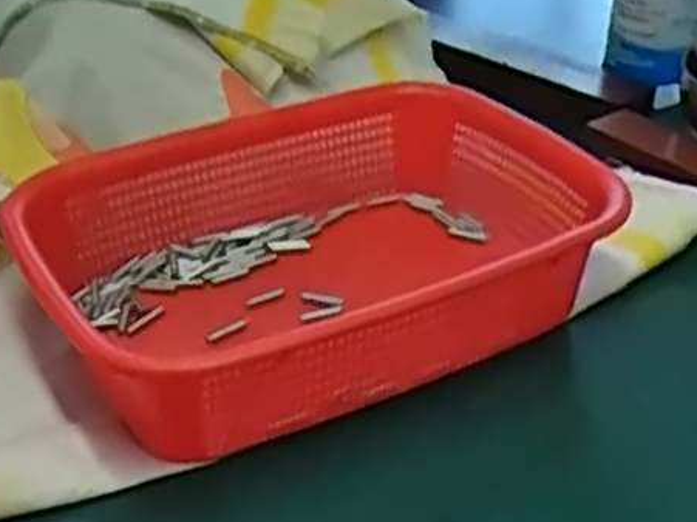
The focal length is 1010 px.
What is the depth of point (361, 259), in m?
0.491
